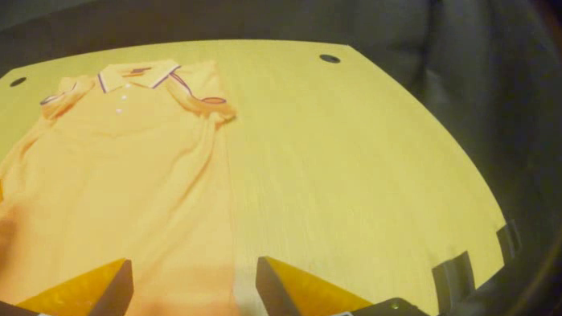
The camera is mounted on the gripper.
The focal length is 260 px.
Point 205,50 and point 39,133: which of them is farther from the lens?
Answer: point 205,50
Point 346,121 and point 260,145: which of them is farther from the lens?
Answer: point 346,121
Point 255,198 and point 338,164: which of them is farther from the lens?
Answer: point 338,164
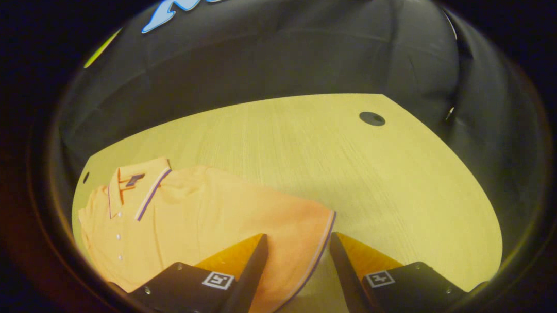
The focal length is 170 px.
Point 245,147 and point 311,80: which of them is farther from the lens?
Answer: point 311,80
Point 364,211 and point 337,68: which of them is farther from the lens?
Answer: point 337,68
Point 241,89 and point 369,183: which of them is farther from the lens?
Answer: point 241,89
